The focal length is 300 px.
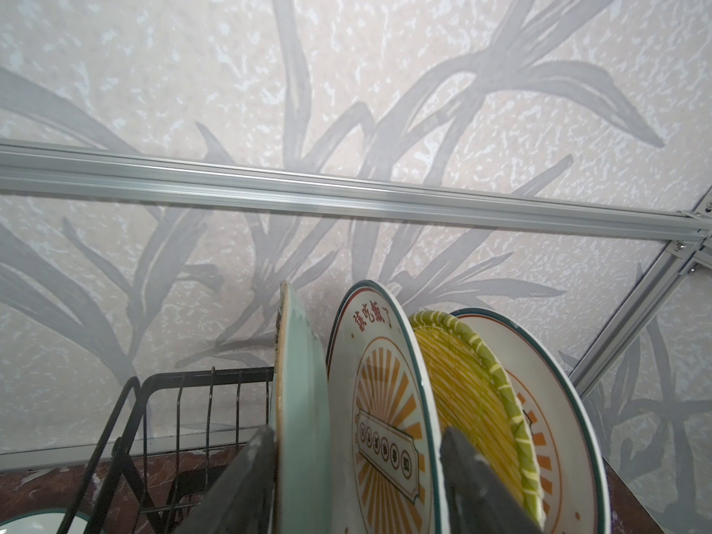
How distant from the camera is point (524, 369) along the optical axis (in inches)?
7.60

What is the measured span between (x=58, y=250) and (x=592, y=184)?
64.1 cm

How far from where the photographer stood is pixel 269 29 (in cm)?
25.4

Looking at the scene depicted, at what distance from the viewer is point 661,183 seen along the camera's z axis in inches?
16.93

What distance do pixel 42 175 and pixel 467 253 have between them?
452 millimetres

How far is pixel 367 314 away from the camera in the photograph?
0.223 metres

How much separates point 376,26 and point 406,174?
133 mm

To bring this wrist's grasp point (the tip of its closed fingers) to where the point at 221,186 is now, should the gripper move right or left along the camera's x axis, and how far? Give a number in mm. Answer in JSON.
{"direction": "left", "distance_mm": 125}

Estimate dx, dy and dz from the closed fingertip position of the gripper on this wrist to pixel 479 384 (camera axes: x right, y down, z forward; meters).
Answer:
(0.073, 0.014, 0.084)

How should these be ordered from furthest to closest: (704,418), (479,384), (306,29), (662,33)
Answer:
(704,418)
(662,33)
(306,29)
(479,384)

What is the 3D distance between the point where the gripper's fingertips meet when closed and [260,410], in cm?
46.0

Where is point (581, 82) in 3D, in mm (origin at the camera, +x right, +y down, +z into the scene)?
(250, -190, 333)

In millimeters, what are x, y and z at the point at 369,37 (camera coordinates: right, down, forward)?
(12, -192, 271)

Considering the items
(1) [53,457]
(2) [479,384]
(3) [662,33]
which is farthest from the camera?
(1) [53,457]

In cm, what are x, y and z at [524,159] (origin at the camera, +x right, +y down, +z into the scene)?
(20.6, -12.3, 36.7)

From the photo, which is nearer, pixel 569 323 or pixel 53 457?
pixel 53 457

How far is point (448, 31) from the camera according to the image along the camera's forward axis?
28.2cm

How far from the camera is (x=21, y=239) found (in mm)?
293

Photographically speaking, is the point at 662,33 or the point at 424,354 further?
the point at 662,33

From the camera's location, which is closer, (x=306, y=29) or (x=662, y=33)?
(x=306, y=29)

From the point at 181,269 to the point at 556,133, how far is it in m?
0.466

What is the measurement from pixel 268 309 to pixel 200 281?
3.49 inches

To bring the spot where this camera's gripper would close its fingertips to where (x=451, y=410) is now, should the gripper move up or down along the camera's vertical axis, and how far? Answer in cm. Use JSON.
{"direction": "down", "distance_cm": 4.0}

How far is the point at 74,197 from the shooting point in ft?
0.933

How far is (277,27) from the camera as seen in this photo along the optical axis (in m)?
0.254

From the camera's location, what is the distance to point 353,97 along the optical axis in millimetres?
293

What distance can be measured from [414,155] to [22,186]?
1.143ft
